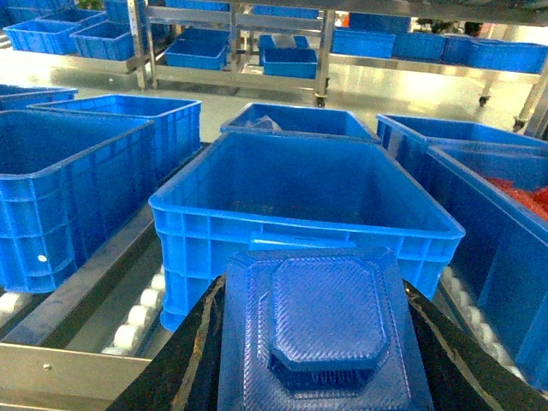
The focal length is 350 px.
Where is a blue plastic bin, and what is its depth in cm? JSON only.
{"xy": [303, 348], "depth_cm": 6.6}
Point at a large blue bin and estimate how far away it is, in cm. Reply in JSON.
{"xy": [295, 120], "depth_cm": 113.1}
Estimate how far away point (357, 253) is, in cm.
8.3
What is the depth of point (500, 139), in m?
1.024
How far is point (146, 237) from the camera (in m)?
0.596
